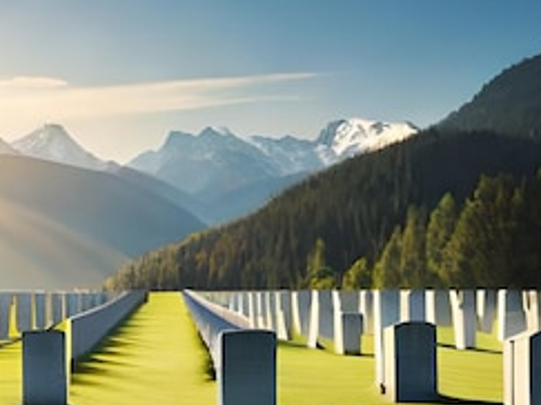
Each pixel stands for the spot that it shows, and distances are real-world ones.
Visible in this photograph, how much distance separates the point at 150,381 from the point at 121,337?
60.9ft

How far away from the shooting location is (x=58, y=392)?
64.3 feet

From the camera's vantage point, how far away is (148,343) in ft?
128

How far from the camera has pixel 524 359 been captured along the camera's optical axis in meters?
14.0

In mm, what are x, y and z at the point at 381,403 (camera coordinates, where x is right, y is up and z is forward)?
(1892, -3429, 20157)

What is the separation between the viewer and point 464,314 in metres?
34.6

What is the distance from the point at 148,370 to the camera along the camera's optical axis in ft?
91.5

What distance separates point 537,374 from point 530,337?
455 millimetres

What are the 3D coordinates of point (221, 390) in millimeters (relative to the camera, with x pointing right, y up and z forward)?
(-663, -2551, 16058)

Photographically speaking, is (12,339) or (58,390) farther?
(12,339)

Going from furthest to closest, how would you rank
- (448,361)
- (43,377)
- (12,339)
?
(12,339), (448,361), (43,377)

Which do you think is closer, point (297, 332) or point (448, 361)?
point (448, 361)

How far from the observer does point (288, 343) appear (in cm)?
3811

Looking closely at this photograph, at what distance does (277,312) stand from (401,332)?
86.4 feet

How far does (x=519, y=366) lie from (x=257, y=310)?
38.7m

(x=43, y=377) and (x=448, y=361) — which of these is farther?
(x=448, y=361)

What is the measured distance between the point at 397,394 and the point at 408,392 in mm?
194

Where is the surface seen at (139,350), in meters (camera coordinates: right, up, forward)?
(-3.91, -4.42, 35.34)

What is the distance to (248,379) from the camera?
52.7 feet

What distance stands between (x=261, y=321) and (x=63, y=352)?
26078 mm

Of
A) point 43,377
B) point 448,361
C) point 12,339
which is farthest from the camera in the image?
point 12,339

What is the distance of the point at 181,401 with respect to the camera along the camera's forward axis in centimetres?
2095

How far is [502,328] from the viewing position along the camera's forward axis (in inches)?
1390
